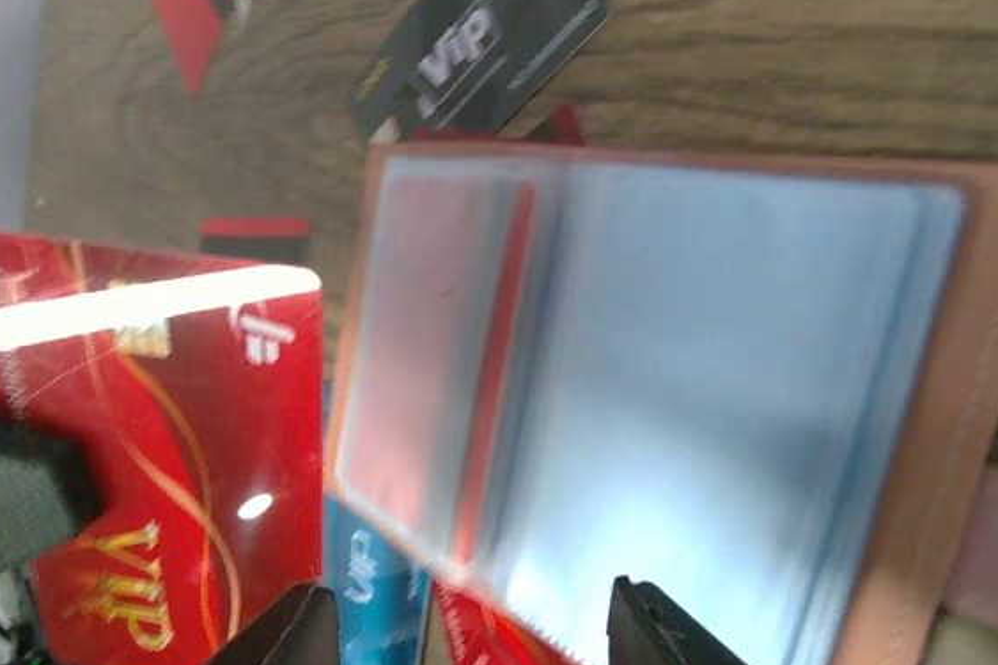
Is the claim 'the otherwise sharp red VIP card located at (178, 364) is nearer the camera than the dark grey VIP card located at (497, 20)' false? no
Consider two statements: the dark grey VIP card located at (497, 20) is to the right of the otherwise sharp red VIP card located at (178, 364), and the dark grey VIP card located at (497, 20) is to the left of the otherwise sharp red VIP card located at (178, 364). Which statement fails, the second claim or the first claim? the second claim
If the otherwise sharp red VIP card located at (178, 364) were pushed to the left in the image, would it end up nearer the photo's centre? no
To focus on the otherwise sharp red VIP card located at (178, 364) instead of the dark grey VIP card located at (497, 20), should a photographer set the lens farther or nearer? nearer
